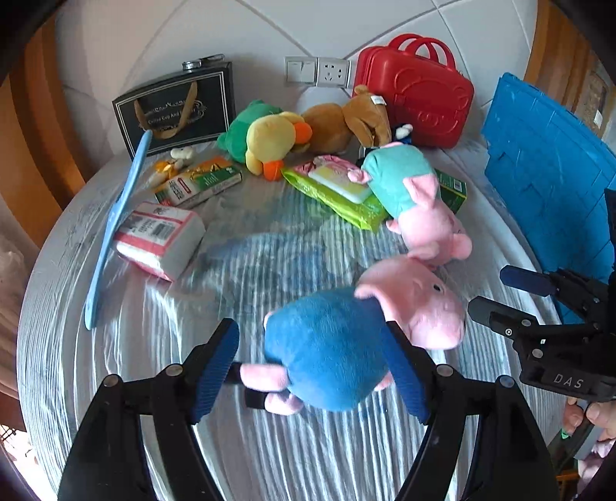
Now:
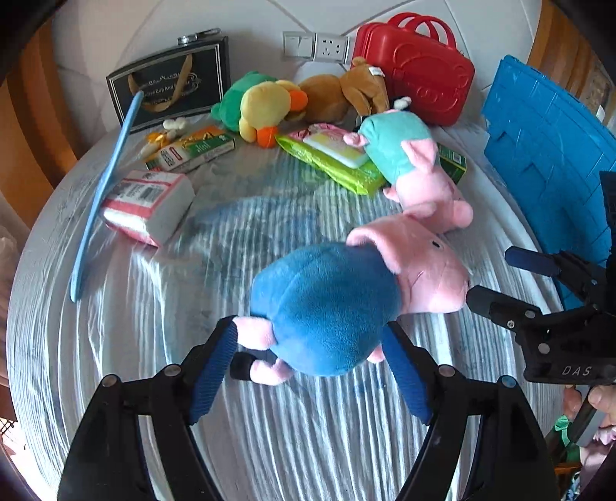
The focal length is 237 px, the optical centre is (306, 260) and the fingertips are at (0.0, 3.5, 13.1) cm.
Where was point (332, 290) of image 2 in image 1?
[342, 344]
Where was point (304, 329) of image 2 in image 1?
[316, 374]
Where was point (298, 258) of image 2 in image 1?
[310, 311]
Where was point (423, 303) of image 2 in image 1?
[423, 342]
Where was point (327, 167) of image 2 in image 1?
[332, 203]
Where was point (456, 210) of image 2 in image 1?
[456, 244]
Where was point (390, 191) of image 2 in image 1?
[392, 224]
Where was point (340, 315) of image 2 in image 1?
[347, 364]
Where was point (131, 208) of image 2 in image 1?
[144, 244]
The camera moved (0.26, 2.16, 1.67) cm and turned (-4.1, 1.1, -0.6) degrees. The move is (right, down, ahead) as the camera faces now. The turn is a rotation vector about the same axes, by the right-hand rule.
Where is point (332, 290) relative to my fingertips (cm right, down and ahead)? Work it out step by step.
Same point in image 1: (342, 344)
Lens distortion: too large to triangulate
Depth by eye ≈ 14.1 cm
Right of the camera = (x - centre x) × depth / focal length = (332 - 306) × 14.1 / 237 = 1.5 cm
Down from the camera = (y - centre y) × depth / focal length = (290 - 260) × 14.1 / 237 = 1.8 cm
Offset = (right, down, depth) - fingertips = (1.5, 1.8, 14.1) - (0.0, 3.5, 13.1) = (1.5, -1.7, 1.0) cm
Between the fingers? maybe
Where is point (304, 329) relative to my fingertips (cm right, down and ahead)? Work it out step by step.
Same point in image 1: (316, 374)
Lens distortion: too large to triangulate
Depth by eye ≈ 14.0 cm
Right of the camera = (x - centre x) × depth / focal length = (304 - 306) × 14.0 / 237 = -0.1 cm
Down from the camera = (y - centre y) × depth / focal length = (329 - 260) × 14.0 / 237 = 4.1 cm
Offset = (right, down, depth) - fingertips = (-0.1, 4.1, 14.0) - (0.0, 3.5, 13.1) = (-0.1, 0.6, 0.9) cm
Between the fingers? maybe
